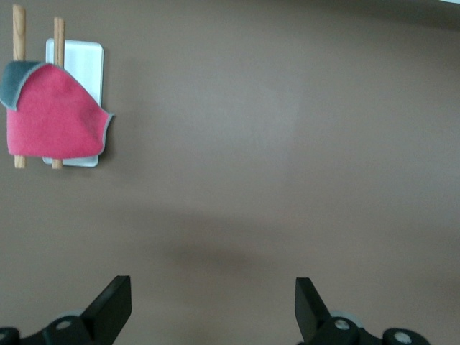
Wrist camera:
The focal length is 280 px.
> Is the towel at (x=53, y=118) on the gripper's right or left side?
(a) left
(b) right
a
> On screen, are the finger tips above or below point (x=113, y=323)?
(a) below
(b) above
b
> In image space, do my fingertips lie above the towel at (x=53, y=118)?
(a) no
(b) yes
a
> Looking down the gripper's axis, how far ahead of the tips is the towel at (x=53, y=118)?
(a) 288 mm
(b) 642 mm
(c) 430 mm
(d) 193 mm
a
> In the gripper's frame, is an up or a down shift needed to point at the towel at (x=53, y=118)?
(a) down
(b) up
b
